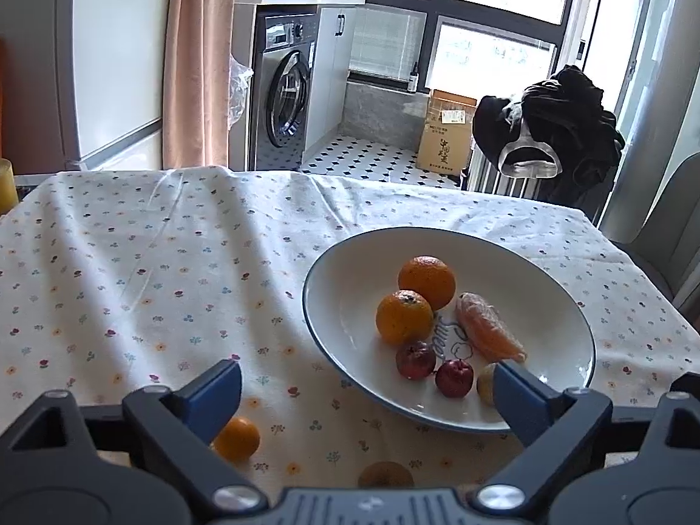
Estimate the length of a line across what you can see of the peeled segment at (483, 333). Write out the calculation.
True span: about 2.8 cm
Opposite edges: (471, 344), (502, 320)
Span in pixels = sqrt((502 - 471)^2 + (344 - 320)^2) = 39 px
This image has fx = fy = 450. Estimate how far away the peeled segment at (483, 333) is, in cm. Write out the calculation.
Depth = focal length * true span / span in pixels = 450 * 2.8 / 39 = 32.3 cm
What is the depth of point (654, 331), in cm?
37.5
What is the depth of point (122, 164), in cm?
97.4
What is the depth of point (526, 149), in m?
1.198
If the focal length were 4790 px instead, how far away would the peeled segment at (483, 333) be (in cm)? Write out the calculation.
Depth = focal length * true span / span in pixels = 4790 * 2.8 / 39 = 343.9 cm
